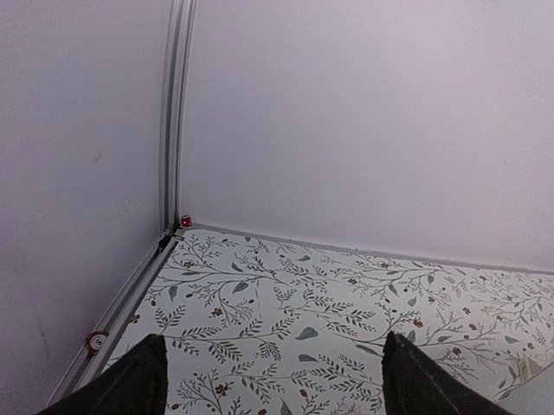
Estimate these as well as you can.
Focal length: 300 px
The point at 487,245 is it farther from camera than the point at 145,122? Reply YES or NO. YES
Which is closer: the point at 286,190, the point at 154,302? the point at 154,302
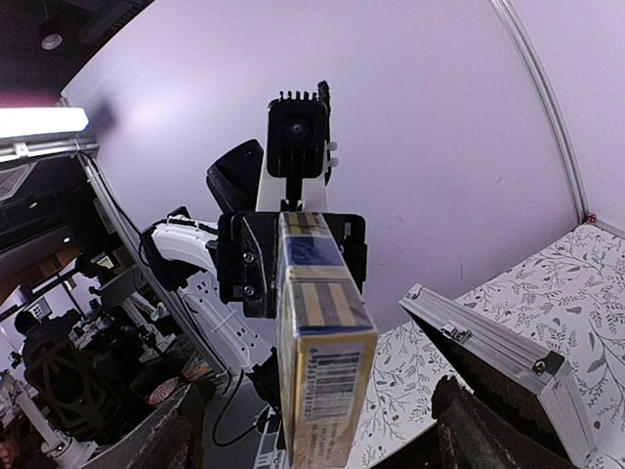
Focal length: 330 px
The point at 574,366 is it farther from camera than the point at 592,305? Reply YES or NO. NO
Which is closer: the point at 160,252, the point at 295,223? the point at 295,223
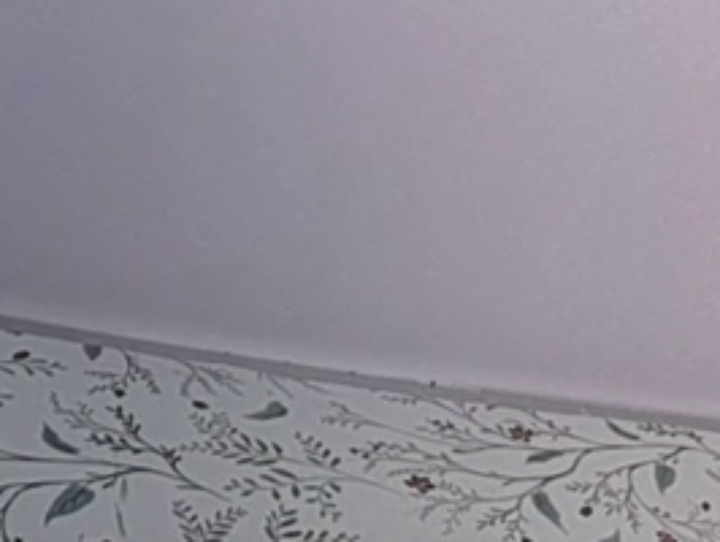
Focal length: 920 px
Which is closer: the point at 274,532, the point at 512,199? the point at 274,532
